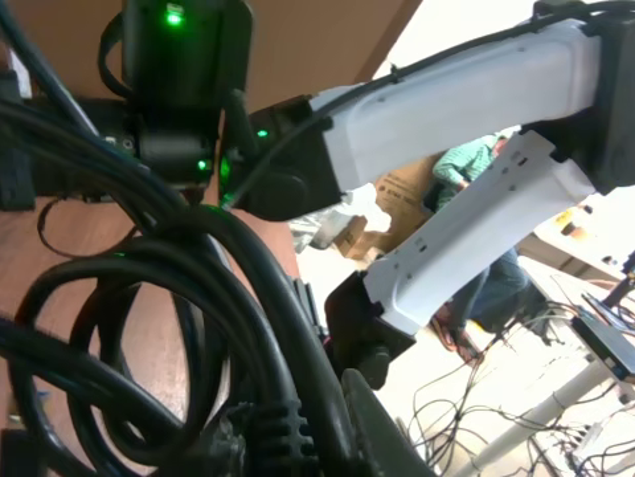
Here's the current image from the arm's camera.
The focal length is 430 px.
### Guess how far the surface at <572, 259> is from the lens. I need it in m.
About 2.83 metres.

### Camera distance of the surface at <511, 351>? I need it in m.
About 2.44 metres.

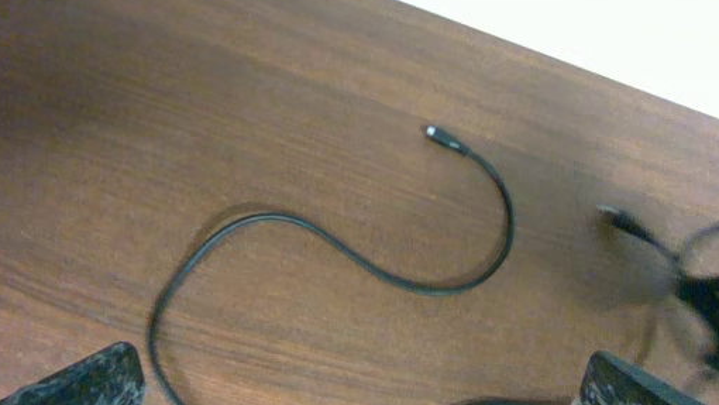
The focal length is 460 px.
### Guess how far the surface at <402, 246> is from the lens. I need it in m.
About 0.39 metres.

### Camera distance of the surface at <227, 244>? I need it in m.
About 0.37 metres.

